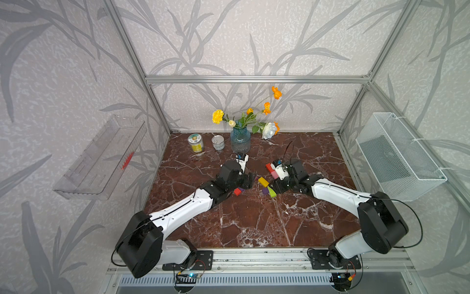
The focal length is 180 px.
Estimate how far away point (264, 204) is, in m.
0.913
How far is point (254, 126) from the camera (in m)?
0.924
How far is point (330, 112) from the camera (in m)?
1.165
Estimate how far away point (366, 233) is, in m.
0.467
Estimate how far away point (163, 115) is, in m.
1.137
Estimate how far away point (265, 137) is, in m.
0.888
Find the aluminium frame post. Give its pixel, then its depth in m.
(157, 107), 1.080 m
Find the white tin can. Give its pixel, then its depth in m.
(217, 140), 1.107 m
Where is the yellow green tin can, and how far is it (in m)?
(196, 140), 1.070 m
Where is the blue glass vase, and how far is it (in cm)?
(240, 138), 103.8 cm
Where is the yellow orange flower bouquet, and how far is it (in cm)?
(268, 130), 85.1 cm
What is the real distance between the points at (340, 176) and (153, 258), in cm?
96.2
